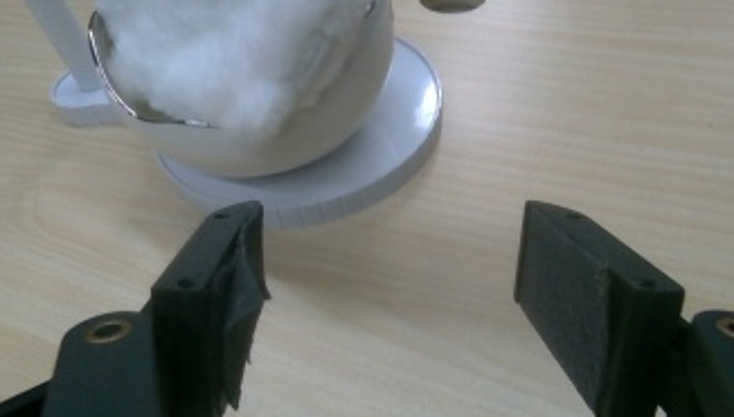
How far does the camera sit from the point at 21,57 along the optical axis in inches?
14.66

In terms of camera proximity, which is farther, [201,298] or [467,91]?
[467,91]

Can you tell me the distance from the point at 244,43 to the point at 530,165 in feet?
0.526

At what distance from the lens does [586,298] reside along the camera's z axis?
0.081 meters

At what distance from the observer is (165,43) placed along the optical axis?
0.639 feet

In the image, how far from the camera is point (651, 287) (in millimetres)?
72

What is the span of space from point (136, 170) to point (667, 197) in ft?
0.913

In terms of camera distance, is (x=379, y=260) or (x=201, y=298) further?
(x=379, y=260)

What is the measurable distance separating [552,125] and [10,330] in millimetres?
290

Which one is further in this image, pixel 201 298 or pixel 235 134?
pixel 235 134

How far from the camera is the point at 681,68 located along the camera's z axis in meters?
0.295

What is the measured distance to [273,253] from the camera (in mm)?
232

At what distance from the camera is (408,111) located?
0.269 meters

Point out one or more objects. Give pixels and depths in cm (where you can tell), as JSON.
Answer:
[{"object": "ball", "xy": [230, 23], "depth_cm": 17.0}, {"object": "shallow white bowl", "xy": [320, 111]}]

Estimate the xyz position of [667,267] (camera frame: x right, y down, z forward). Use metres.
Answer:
(0.127, 0.025, 0.211)

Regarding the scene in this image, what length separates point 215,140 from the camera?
0.625ft

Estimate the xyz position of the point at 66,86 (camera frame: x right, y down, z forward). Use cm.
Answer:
(-20.0, -8.1, 31.5)

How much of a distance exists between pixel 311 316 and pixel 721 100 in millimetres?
251
